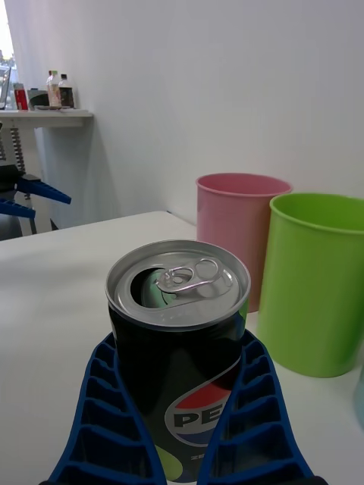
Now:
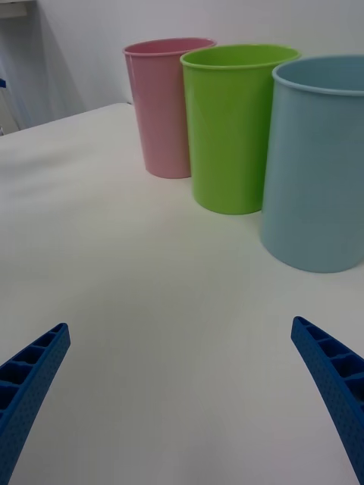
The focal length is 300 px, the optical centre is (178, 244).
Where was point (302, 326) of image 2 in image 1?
on the gripper
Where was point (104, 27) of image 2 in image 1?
[156, 146]
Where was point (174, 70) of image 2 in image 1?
[253, 211]
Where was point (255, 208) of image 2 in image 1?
[338, 370]
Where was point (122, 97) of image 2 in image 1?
[163, 206]
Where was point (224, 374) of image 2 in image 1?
out of view
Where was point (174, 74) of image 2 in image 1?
[251, 214]
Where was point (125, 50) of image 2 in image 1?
[198, 182]
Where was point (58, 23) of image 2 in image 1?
[110, 136]
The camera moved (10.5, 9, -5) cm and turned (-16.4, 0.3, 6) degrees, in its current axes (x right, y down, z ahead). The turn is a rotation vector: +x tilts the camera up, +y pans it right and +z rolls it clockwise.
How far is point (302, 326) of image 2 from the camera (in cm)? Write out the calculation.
Match in image 1: it moves with the camera, so can't triangulate
Depth ≈ 13.3 cm
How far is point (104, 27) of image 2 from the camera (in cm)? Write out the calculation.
Match in image 1: (156, 146)
Lens distortion: too large to triangulate
Depth ≈ 94.2 cm
